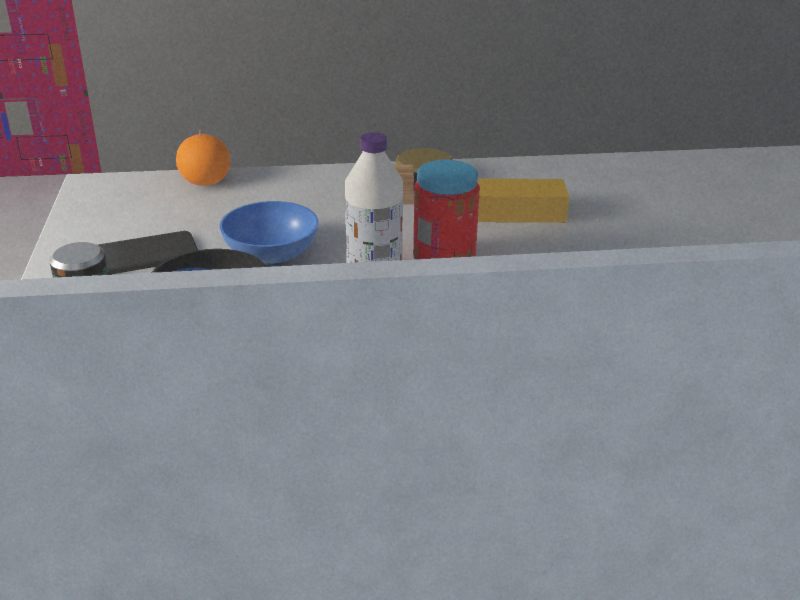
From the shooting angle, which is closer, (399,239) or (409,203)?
(399,239)

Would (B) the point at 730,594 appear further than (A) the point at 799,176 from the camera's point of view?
No

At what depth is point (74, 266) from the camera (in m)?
0.913

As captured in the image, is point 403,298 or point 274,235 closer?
point 403,298

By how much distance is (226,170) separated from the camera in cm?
136.2

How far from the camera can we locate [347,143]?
173.8cm

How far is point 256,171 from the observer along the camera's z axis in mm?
1420

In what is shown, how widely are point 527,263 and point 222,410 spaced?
0.217 m

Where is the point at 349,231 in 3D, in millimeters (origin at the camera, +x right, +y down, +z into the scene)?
(-59, -81, 1109)

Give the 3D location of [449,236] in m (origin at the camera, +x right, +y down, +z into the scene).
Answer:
(0.060, -0.077, 1.137)

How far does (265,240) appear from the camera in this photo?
122.8 centimetres

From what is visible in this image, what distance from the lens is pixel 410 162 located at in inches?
53.81

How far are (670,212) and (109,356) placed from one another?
0.937 m

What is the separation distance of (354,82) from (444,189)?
640 millimetres

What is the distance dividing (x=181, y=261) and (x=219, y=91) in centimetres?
64.3

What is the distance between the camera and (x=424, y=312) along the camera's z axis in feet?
1.925

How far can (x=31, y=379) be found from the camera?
0.580 metres
